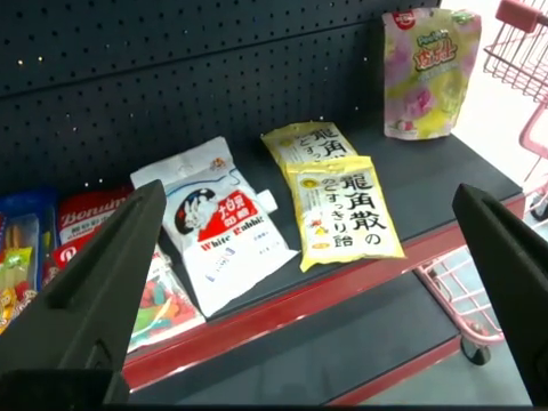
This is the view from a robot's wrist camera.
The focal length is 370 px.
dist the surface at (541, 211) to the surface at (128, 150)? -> 1215 mm
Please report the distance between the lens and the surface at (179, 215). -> 478 mm
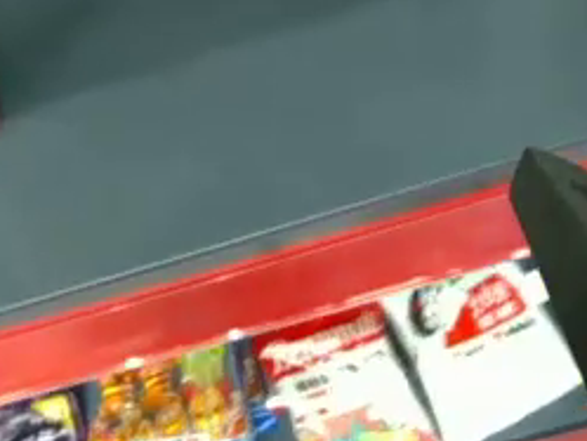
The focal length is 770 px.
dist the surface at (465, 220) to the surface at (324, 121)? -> 88 mm
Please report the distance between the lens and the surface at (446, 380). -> 727 mm
